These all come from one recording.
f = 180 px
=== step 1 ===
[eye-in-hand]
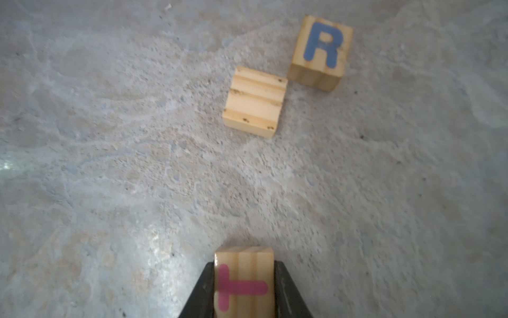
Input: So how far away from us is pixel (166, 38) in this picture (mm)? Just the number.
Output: 118
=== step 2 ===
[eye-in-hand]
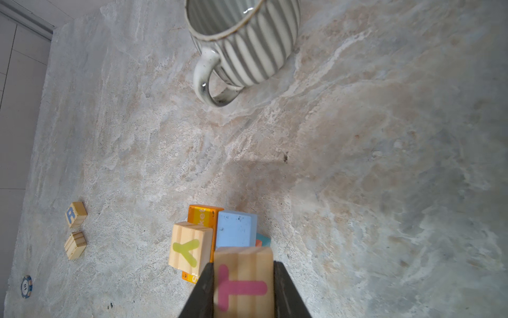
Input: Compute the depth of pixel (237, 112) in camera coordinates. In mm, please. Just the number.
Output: 213
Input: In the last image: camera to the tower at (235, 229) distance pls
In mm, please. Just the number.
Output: 134
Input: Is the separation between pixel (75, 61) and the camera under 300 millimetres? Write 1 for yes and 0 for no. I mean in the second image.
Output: 0
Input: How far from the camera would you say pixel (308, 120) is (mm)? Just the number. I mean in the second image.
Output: 180
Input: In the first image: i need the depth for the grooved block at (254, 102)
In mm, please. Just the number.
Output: 97
